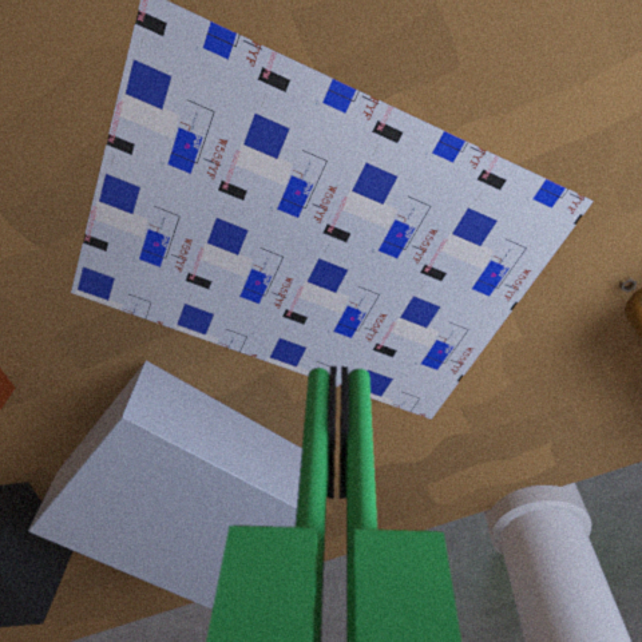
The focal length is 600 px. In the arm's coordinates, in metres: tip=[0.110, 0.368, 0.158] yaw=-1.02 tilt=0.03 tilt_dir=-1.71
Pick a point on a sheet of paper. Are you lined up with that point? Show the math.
Sheet of paper: pixel (306, 216)
Going straight down, the gripper lands at: (335, 126)
Offset right in the image ~ -0.019 m
Offset up in the image ~ -0.059 m
Image right, in the arm's axes = (cos(yaw), sin(yaw)) = (cos(-1.02), sin(-1.02)) = (0.523, -0.852)
Image up, in the arm's axes = (-sin(yaw), cos(yaw)) = (0.852, 0.523)
Move = offset right * image right + offset up * image up = -0.019 * (0.523, -0.852) + (-0.059) * (0.852, 0.523) = (-0.060, -0.015) m
Target = tip + move = (0.110, 0.368) + (-0.060, -0.015) = (0.050, 0.353) m
Distance to move = sqrt((-0.060)**2 + (-0.015)**2) = 0.062 m
Lined up (within 0.02 m)? 0.062 >= 0.02, so no
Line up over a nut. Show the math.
Nut: pixel (627, 280)
Going straight down, the gripper lands at: (335, 126)
Offset right in the image ~ 0.203 m
Offset up in the image ~ -0.103 m
Image right, in the arm's axes = (cos(yaw), sin(yaw)) = (cos(-1.02), sin(-1.02)) = (0.523, -0.852)
Image up, in the arm's axes = (-sin(yaw), cos(yaw)) = (0.852, 0.523)
Move = offset right * image right + offset up * image up = 0.203 * (0.523, -0.852) + (-0.103) * (0.852, 0.523) = (0.018, -0.227) m
Target = tip + move = (0.110, 0.368) + (0.018, -0.227) = (0.128, 0.141) m
Distance to move = sqrt(0.018**2 + (-0.227)**2) = 0.228 m
Lined up to begin with (within 0.02 m)? 0.228 >= 0.02, so no
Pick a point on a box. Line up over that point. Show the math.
Box: pixel (169, 484)
Going straight down, the gripper lands at: (335, 126)
Offset right in the image ~ -0.124 m
Offset up in the image ~ -0.249 m
Image right, in the arm's axes = (cos(yaw), sin(yaw)) = (cos(-1.02), sin(-1.02)) = (0.523, -0.852)
Image up, in the arm's axes = (-sin(yaw), cos(yaw)) = (0.852, 0.523)
Move = offset right * image right + offset up * image up = -0.124 * (0.523, -0.852) + (-0.249) * (0.852, 0.523) = (-0.277, -0.025) m
Target = tip + move = (0.110, 0.368) + (-0.277, -0.025) = (-0.167, 0.343) m
Distance to move = sqrt((-0.277)**2 + (-0.025)**2) = 0.278 m
Lined up to begin with (within 0.02 m)? 0.278 >= 0.02, so no
